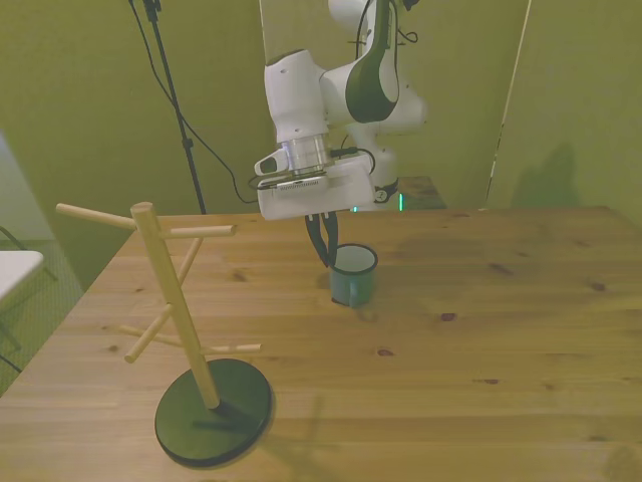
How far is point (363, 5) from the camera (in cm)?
67.0
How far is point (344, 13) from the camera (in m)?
0.716
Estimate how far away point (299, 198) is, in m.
0.659
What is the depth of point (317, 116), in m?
0.609
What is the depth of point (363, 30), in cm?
73.5
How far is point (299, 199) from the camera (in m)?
0.660
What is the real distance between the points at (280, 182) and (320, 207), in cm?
7.9
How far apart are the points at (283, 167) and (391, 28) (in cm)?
29.3
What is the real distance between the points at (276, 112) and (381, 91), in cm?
16.3
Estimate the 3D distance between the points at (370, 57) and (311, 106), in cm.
11.7
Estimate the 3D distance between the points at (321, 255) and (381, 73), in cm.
30.7
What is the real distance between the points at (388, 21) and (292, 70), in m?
0.198
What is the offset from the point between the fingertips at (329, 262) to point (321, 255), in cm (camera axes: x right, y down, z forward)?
-1.4, -1.3, -1.2
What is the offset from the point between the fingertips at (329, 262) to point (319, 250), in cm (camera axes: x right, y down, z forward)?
-1.8, -2.2, -1.5
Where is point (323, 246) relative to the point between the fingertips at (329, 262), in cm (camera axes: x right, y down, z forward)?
-1.1, -2.9, -1.6
